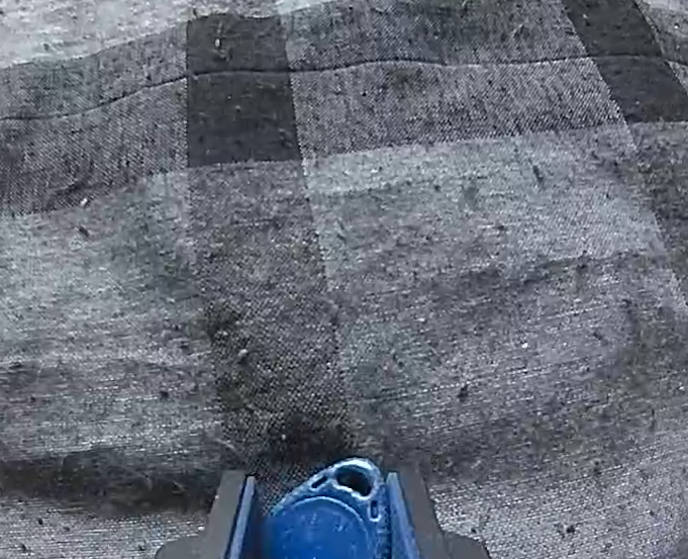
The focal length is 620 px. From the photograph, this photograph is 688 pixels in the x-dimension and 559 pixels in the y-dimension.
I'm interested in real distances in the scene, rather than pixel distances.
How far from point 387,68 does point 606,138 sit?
0.207 feet

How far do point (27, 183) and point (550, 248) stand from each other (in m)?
0.136

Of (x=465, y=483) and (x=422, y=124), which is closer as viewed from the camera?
(x=465, y=483)

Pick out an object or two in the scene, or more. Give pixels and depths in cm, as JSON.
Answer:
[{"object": "blue key fob", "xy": [324, 553], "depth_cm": 10.7}]

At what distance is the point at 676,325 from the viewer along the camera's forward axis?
0.450 ft

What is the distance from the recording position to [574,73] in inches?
6.55

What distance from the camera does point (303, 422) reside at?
129 millimetres

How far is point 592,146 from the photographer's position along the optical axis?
0.156 m

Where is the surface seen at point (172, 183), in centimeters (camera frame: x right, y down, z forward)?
(-4.2, -2.4, 14.9)

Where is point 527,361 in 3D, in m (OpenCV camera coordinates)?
(0.041, 0.018, 0.134)

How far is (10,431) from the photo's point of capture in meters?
0.126

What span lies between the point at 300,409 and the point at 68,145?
0.317 feet

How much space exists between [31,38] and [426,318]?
0.495ft

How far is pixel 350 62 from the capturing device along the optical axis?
0.542 ft

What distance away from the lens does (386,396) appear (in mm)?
131

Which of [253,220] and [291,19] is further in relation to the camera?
[291,19]

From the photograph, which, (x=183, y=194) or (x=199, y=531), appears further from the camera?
(x=183, y=194)

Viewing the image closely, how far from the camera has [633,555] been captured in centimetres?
11.7
